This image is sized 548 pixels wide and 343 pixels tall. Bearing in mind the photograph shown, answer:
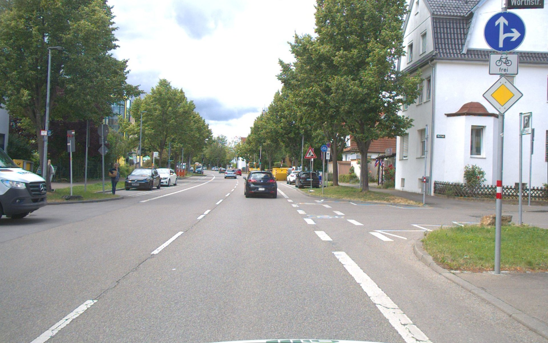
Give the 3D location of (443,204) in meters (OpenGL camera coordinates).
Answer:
(8.03, -1.66, -22.45)

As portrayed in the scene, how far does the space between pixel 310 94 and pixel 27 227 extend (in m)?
16.7

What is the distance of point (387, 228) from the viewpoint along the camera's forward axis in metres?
12.7

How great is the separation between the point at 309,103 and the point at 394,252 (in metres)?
17.5

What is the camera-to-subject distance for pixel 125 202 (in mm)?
20401

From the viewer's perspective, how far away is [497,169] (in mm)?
26535

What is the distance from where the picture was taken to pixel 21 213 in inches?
471

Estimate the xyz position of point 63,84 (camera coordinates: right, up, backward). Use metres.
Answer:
(-9.88, 3.67, -21.13)

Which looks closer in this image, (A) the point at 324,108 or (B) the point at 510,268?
(B) the point at 510,268

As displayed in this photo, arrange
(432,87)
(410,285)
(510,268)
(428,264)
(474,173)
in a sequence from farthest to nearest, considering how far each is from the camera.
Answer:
(432,87), (474,173), (428,264), (510,268), (410,285)

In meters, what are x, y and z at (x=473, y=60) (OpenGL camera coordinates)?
(11.19, 5.90, -26.49)

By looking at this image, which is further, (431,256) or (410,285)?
(431,256)

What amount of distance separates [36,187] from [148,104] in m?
35.1

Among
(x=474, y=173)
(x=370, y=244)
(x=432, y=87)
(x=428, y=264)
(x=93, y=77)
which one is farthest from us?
(x=432, y=87)

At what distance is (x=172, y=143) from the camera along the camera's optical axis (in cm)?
6020

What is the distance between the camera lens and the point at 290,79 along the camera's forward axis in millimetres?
27207

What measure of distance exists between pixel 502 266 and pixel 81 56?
1931cm

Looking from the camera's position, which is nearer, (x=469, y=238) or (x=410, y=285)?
(x=410, y=285)

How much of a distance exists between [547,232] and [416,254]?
4.75 metres

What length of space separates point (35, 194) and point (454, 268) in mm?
10897

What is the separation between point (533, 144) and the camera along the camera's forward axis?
76.5 ft

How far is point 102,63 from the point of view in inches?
875

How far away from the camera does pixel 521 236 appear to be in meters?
10.4
